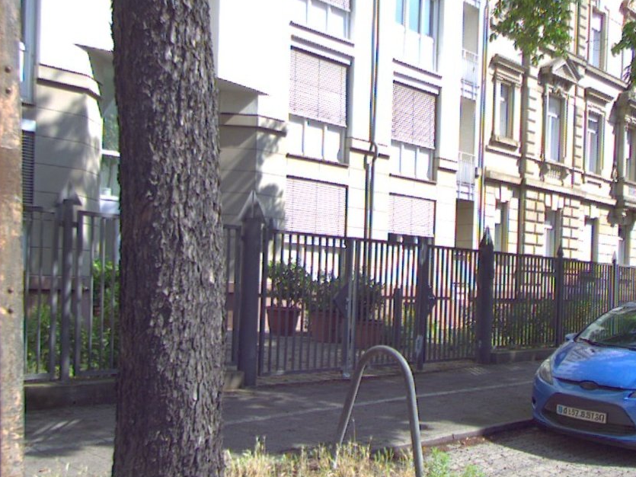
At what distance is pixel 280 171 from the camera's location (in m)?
17.8

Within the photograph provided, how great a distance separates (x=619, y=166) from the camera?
30364 millimetres

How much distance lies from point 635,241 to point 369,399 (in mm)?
26059

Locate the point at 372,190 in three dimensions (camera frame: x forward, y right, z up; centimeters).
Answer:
(1989, 141, 117)

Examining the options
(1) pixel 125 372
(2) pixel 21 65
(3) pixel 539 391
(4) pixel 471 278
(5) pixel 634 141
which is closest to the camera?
(2) pixel 21 65

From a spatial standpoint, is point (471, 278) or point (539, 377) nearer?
point (539, 377)

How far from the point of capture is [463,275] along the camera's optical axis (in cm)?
1288

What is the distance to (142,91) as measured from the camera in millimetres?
3784

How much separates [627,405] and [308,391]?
12.3ft

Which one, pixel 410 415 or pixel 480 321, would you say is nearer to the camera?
pixel 410 415

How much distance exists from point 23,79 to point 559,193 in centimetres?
2538

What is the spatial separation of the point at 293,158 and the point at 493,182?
857 cm

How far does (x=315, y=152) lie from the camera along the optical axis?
61.9 feet

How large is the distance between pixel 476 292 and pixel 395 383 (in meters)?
3.52

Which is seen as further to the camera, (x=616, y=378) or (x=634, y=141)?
(x=634, y=141)

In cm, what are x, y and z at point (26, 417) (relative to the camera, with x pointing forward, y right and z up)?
(695, -273, -161)

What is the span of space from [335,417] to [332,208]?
11652mm

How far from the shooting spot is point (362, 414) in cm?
786

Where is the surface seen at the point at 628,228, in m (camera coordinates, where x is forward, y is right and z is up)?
(31.66, 12.86, 0.38)

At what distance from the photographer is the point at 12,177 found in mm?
3083

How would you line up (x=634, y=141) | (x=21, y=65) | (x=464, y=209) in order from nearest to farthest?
(x=21, y=65)
(x=464, y=209)
(x=634, y=141)

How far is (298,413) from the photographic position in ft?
25.3

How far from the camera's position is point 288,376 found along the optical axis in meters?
10.3
